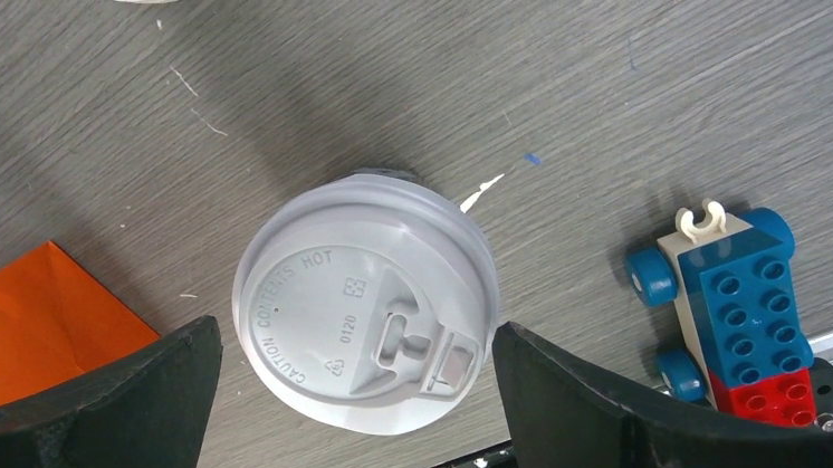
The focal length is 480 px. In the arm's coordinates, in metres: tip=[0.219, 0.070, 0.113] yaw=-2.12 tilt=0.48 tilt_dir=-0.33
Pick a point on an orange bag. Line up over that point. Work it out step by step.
Orange bag: at (35, 326)
Going straight down, the gripper lands at: (357, 328)
Offset right in the image ≈ -0.160 m
Offset up in the image ≈ -0.037 m
Image right, in the arm's axes = (cos(yaw), sin(yaw)) = (cos(-2.12), sin(-2.12)) = (-0.522, -0.853)
Image up, in the arm's axes = (-sin(yaw), cos(yaw)) = (0.853, -0.522)
Move = offset right × image right + offset up × image up = -0.160 × (-0.522, -0.853) + (-0.037) × (0.853, -0.522) = (0.052, 0.156) m
Goal = tip + move = (0.219, 0.070) + (0.052, 0.156) = (0.271, 0.226) m
Distance to move = √(0.052² + 0.156²) = 0.164 m
Lined up to begin with (within 0.02 m)? 0.164 ≥ 0.02, so no
